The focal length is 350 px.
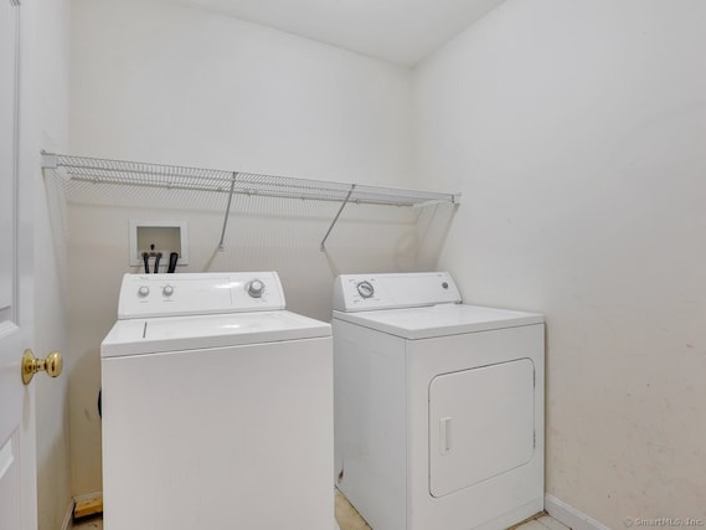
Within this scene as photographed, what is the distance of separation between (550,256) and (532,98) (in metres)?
0.79

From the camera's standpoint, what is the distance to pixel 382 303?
6.35 feet

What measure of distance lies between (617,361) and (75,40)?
2.83 m

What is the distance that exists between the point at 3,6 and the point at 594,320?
6.72 ft

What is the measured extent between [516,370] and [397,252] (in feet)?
3.79

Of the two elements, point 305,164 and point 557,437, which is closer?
point 557,437

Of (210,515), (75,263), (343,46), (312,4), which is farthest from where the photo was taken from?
(343,46)

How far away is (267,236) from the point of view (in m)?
2.09

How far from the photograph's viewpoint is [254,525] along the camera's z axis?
3.66 feet

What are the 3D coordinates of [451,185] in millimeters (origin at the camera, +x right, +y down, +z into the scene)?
(625, -511, 2300)

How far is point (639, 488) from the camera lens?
142 centimetres

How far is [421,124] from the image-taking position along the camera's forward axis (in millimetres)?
2536

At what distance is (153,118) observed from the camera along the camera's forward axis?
1.80 metres

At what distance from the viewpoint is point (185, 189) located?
6.11ft

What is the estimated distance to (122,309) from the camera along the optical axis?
4.66 feet

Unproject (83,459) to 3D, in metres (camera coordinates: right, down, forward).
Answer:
(-1.30, 0.94, 1.65)

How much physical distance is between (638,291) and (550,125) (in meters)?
0.84

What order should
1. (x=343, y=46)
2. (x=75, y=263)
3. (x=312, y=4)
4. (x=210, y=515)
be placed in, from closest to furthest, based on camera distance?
1. (x=210, y=515)
2. (x=75, y=263)
3. (x=312, y=4)
4. (x=343, y=46)

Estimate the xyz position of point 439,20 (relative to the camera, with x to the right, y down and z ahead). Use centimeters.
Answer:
(51, -144, 210)

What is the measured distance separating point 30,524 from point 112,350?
1.30ft

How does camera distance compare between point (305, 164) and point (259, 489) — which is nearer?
point (259, 489)

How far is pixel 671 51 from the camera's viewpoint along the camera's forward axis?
1.34 m

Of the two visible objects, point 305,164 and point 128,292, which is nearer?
point 128,292
